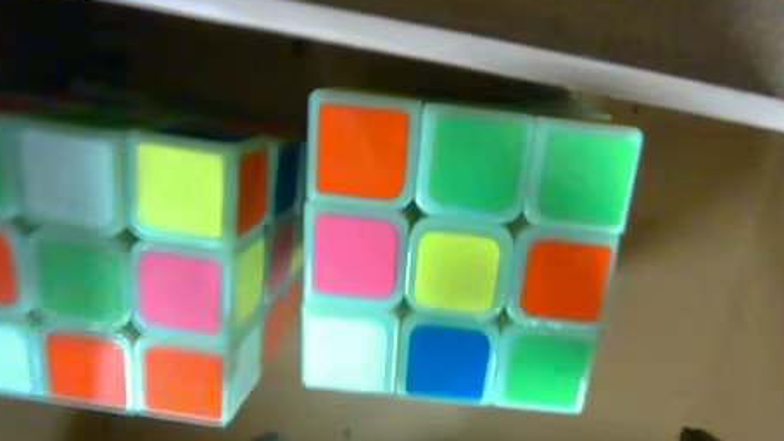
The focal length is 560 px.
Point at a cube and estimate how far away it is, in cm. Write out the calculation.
Location: (584, 153)
Endpoints: (578, 225), (590, 124)
Apparent size = √((590 - 578)² + (225 - 124)²) = 102 px
Actual size ≈ 1.8 cm
Depth = focal length × actual size / apparent size = 560 × 1.8 / 102 = 9.9 cm
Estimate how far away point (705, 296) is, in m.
0.167
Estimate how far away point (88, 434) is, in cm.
17.4
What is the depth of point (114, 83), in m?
0.146
